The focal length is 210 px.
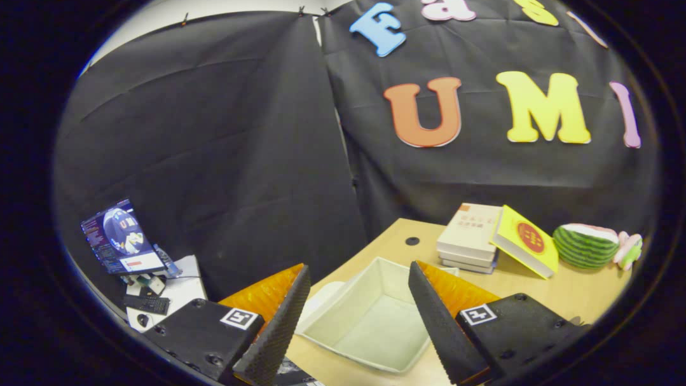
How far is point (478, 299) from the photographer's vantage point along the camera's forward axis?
0.253ft

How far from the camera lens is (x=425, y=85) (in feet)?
2.31

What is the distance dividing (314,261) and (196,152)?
33.88 inches

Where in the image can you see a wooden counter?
[552,294]

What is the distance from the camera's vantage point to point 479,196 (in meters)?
0.70

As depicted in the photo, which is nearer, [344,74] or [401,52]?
[401,52]

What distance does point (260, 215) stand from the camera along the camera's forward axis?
0.94 m

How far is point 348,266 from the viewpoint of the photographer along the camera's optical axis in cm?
66.9

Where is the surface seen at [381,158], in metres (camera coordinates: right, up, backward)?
(0.182, 0.192, -0.973)

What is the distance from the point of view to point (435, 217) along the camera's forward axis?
87.7cm

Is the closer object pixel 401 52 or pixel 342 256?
pixel 401 52

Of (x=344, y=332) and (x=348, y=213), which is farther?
(x=348, y=213)

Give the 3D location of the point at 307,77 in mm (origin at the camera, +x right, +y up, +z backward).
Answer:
(-196, 683, -922)

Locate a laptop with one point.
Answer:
[119,240]

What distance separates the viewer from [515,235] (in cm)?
38.4

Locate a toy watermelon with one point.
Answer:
(584,246)

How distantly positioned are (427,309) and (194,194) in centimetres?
99.9

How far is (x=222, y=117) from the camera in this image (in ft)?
2.56

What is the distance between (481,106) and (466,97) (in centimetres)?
7.1

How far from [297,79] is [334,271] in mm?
1020

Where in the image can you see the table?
(578, 290)
